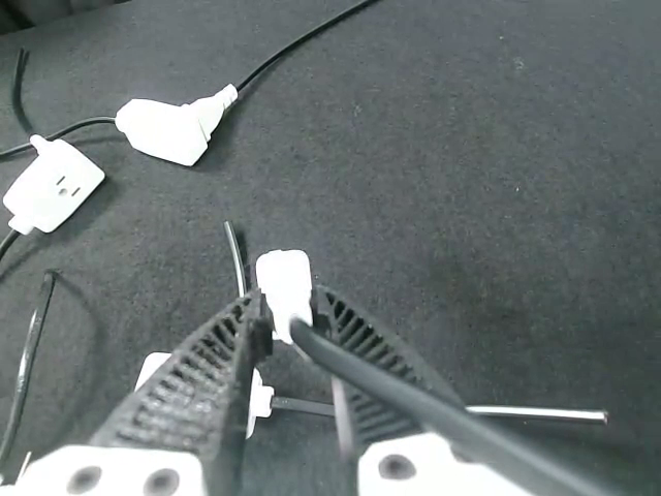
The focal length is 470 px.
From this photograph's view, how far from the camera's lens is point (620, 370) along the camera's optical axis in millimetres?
186

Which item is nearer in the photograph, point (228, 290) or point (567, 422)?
point (567, 422)

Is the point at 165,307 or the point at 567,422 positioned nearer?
the point at 567,422

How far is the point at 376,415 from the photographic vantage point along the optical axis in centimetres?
8.7

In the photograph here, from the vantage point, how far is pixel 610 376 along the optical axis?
0.186 m

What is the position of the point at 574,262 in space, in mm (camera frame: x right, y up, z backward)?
(112, -10, -210)

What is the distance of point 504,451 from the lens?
0.241ft

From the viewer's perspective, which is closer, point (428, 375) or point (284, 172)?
point (428, 375)

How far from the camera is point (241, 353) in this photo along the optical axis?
103 millimetres

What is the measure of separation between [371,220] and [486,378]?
3.63 inches

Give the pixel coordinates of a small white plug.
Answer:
[284,277]

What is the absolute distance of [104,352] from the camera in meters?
0.233

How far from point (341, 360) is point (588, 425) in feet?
0.438

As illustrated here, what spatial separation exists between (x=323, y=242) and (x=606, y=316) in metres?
0.129

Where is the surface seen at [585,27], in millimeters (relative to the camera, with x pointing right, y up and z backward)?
(153, 125, -276)

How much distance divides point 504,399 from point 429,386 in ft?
0.380

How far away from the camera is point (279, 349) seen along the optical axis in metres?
0.216

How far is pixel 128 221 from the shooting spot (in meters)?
0.270
